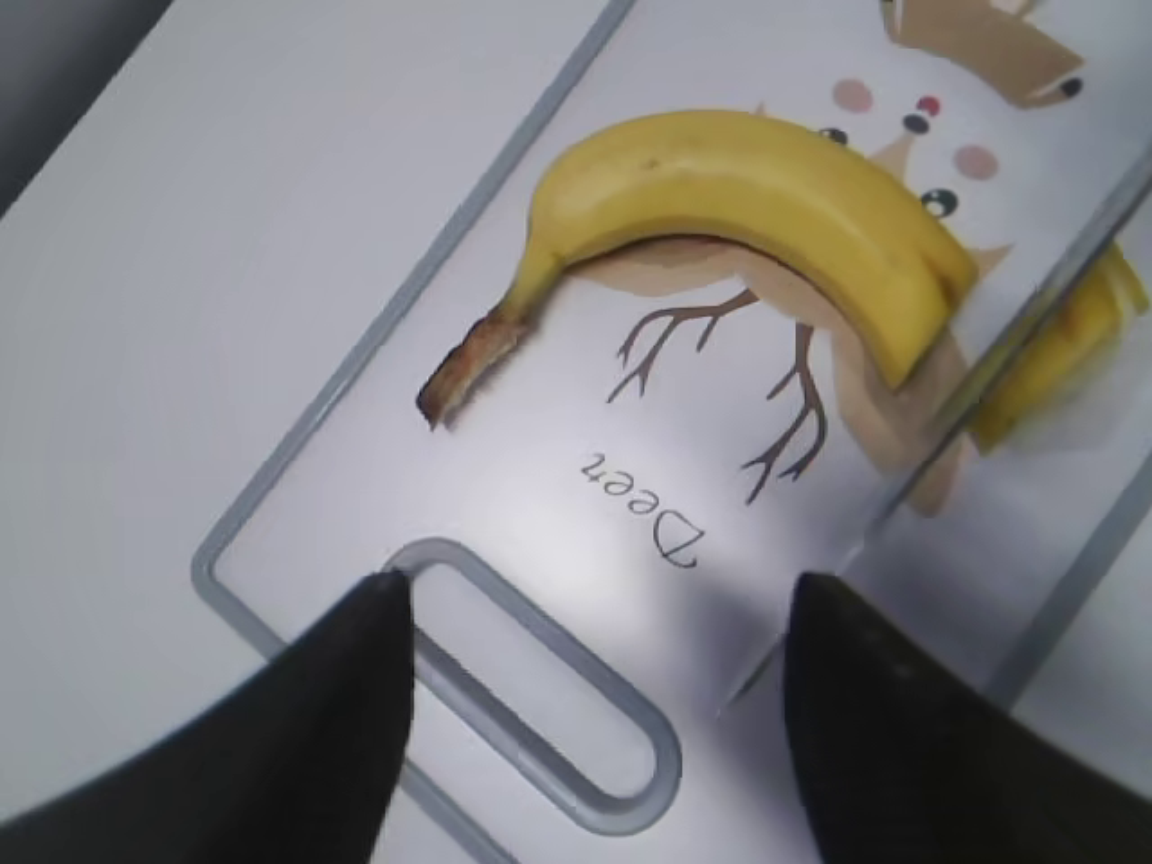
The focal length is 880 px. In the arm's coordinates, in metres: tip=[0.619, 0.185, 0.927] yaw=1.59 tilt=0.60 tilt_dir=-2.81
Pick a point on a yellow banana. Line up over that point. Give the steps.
Yellow banana: at (758, 189)
Going straight down, the gripper lands at: (692, 613)
Gap right in the image ≈ 0.024 m
Gap up in the image ≈ 0.117 m
Image right, in the arm's axes = (cos(yaw), sin(yaw)) = (cos(1.59), sin(1.59)) = (-0.019, 1.000)
Image up, in the arm's axes = (-sin(yaw), cos(yaw)) = (-1.000, -0.019)
Move = gap right × image right + gap up × image up = 0.024 × (-0.019, 1.000) + 0.117 × (-1.000, -0.019) = (-0.117, 0.022) m
New position = tip + move = (0.619, 0.185) + (-0.117, 0.022) = (0.502, 0.207) m
Length of the move = √((-0.117)² + 0.022²) = 0.119 m
Already lined up (within 0.02 m)? 0.119 ≥ 0.02, so no
